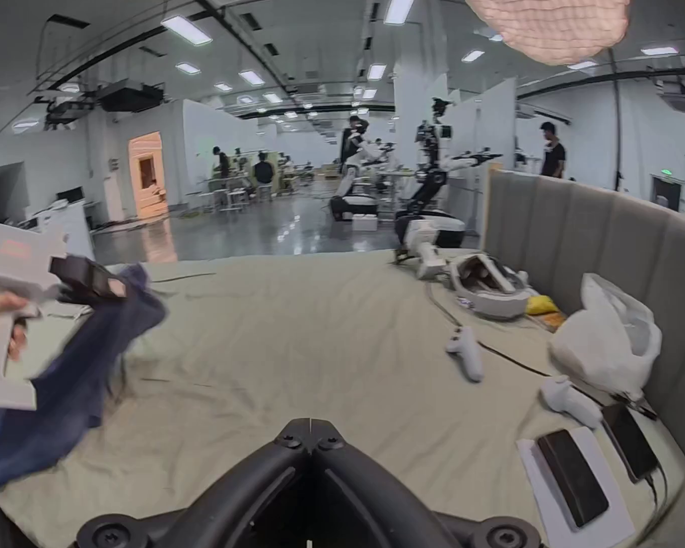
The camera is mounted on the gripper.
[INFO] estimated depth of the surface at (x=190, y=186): 619 cm
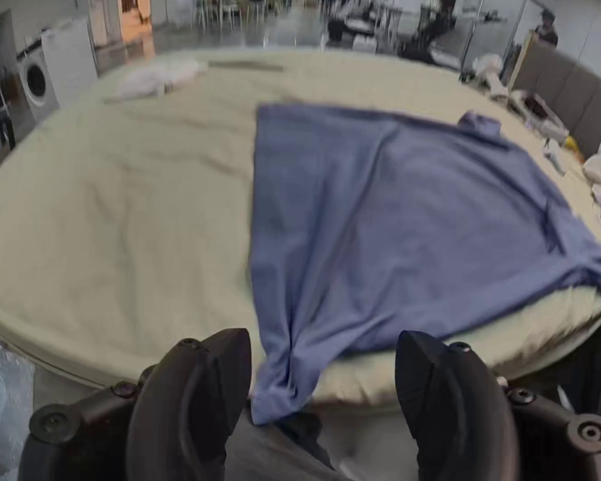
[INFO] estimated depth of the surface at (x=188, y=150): 36 cm
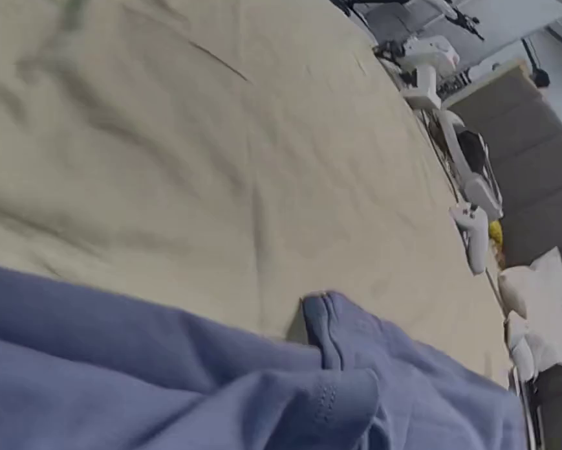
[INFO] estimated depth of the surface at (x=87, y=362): 9 cm
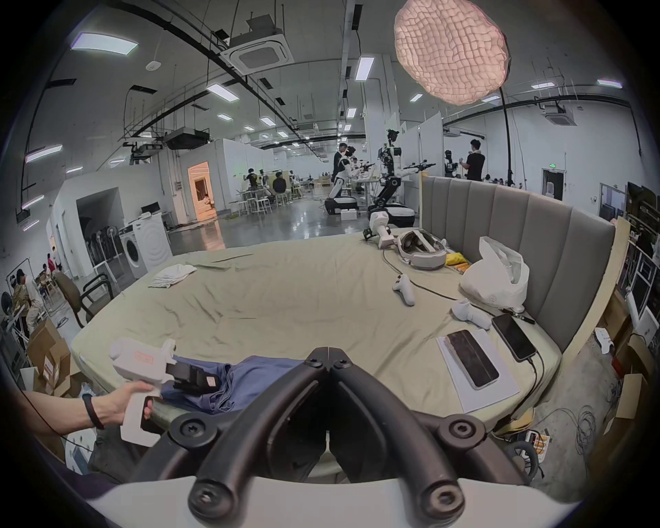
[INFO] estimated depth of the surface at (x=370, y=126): 503 cm
